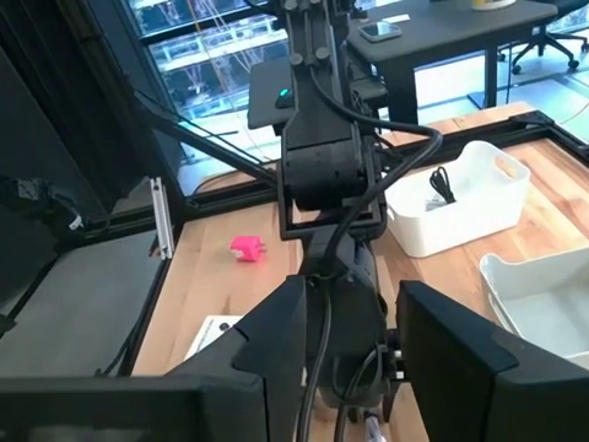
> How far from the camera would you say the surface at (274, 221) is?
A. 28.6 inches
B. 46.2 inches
A.
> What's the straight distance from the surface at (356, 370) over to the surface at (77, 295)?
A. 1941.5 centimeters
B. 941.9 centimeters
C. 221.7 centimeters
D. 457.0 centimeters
C.
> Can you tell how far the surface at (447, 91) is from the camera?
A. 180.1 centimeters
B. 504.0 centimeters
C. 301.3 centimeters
C.
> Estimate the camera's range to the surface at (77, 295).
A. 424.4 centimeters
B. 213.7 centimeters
B.
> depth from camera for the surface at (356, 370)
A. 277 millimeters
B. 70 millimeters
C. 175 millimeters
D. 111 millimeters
A.
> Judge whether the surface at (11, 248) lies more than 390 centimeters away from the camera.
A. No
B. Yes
A.
